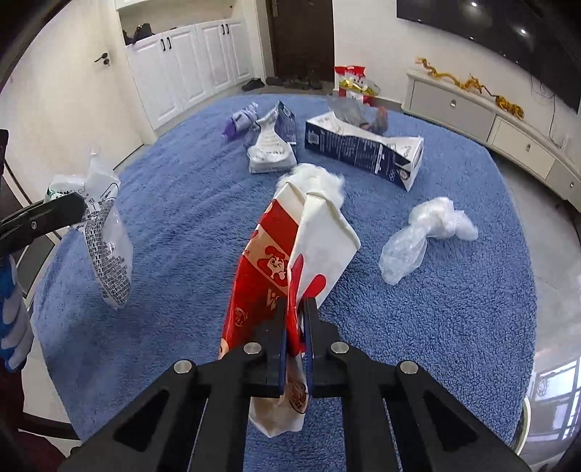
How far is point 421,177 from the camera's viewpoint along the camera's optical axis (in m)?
0.210

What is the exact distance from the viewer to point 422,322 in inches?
5.02

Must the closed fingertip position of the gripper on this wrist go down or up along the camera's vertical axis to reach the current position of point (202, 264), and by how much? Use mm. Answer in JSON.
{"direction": "up", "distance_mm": 23}

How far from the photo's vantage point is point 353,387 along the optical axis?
0.189ft

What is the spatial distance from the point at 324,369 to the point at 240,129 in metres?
0.302

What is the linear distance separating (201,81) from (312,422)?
2355mm

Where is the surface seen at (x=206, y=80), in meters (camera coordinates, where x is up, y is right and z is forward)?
(1.589, -0.841, 1.566)

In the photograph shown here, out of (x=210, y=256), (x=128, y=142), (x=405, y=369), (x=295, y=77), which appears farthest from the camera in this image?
(x=295, y=77)

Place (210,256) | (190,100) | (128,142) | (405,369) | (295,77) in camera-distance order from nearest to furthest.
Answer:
(405,369)
(210,256)
(128,142)
(190,100)
(295,77)

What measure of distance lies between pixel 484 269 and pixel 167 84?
213.6 centimetres

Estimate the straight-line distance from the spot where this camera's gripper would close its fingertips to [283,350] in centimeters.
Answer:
5.1

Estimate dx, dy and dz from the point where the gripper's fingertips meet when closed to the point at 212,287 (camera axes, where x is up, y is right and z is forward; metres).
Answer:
(0.007, -0.062, 0.027)

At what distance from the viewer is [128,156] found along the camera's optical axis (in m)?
1.374

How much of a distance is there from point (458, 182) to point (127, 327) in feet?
1.192

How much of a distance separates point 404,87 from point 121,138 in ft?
7.301

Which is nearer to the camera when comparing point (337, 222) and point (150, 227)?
point (337, 222)

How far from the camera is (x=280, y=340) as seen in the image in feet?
0.271

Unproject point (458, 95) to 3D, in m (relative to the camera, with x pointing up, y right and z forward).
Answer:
(0.917, 0.985, 0.841)

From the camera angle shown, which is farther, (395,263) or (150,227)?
(150,227)

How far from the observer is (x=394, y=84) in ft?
3.995

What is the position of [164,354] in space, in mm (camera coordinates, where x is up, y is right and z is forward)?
(-76, -92, 126)

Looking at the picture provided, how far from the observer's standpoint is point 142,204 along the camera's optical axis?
224 mm

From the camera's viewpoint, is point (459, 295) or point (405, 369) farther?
point (459, 295)

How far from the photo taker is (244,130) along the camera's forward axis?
0.918ft

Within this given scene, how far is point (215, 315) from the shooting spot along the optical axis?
143 millimetres

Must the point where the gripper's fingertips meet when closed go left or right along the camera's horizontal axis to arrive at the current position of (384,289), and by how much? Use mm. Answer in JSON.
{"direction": "right", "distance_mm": 60}

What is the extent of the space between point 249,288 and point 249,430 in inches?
3.52
